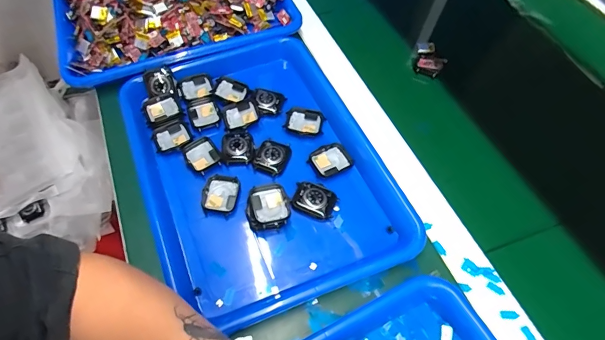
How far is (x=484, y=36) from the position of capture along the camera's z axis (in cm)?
163.3

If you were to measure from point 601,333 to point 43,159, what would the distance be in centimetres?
77.5

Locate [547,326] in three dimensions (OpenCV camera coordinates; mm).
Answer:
(261, 171, 440)

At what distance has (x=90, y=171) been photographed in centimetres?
58.9

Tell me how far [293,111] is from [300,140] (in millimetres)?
42

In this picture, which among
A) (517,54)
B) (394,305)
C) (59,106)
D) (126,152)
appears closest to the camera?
(394,305)

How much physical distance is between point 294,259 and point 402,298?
4.13 inches

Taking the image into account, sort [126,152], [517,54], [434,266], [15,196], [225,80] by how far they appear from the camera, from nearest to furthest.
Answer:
1. [434,266]
2. [126,152]
3. [225,80]
4. [15,196]
5. [517,54]

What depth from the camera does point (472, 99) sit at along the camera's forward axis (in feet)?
5.599

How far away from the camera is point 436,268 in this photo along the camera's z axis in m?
0.387

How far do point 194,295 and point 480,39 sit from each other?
1.657 meters

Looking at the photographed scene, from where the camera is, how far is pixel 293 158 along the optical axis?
17.05 inches

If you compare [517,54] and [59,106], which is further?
[517,54]

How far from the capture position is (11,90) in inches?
25.90

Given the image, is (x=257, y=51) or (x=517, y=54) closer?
(x=257, y=51)

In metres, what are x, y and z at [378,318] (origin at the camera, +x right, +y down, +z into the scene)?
(0.066, 0.134, 0.344)

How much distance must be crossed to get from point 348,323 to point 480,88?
1.661 metres

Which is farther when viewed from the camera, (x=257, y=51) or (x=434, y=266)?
(x=257, y=51)

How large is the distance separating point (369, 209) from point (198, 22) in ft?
1.082

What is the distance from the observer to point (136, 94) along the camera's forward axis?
0.449 metres

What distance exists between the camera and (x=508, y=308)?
14.64 inches

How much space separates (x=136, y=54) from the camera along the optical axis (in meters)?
0.489

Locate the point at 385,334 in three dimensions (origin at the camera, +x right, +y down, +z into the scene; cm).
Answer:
(7.3, 14.8, 34.5)
